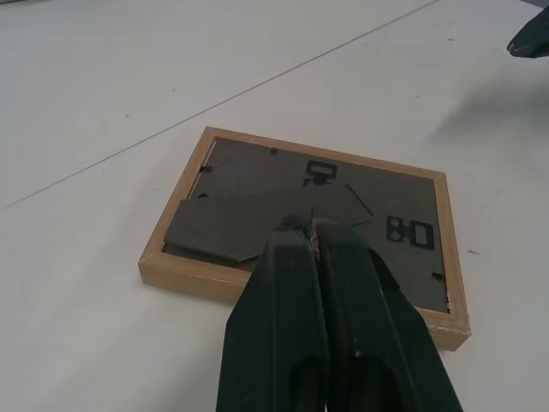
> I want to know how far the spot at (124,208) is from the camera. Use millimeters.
248mm
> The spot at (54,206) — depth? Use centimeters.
24.4cm
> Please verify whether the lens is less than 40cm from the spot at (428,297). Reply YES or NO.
YES
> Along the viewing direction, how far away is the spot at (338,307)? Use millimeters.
64mm
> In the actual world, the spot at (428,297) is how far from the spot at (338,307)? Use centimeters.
15.8cm
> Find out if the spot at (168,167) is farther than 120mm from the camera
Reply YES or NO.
YES
